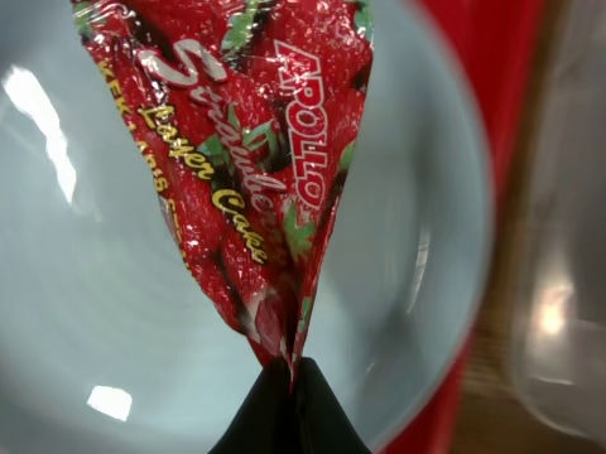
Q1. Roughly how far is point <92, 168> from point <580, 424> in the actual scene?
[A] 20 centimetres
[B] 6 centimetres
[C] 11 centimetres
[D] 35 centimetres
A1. A

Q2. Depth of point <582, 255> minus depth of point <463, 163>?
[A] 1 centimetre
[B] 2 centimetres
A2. B

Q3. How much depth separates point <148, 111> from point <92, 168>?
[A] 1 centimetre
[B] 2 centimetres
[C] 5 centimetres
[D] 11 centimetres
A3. C

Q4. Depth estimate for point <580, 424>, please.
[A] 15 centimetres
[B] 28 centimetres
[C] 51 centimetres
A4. A

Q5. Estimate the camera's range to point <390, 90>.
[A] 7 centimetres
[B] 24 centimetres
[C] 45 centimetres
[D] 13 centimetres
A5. D

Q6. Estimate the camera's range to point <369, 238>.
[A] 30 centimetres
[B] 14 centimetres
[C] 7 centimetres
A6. B

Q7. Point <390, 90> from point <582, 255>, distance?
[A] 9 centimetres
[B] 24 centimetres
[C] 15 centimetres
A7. A

